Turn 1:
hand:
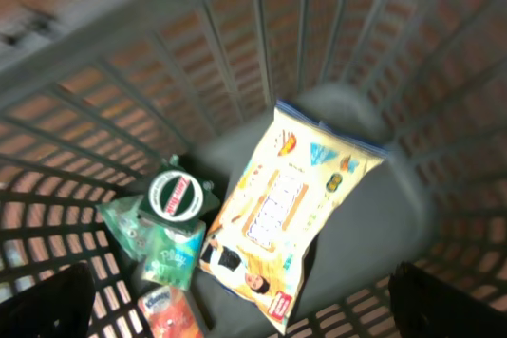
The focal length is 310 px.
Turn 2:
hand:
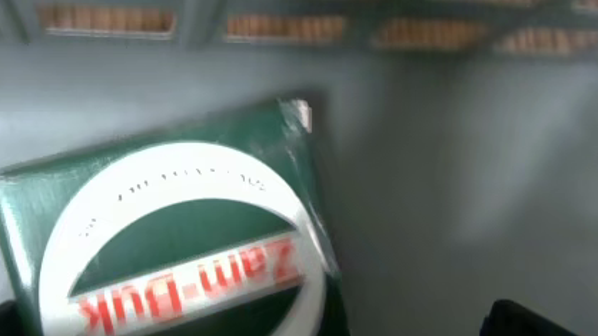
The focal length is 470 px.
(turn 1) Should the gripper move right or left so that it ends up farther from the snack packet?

Left

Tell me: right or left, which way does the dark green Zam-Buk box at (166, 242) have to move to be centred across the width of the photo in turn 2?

Right

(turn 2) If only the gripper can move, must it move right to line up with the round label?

Nope

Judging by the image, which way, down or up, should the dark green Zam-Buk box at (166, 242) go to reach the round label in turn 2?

Up

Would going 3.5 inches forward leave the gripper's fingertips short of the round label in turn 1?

Yep

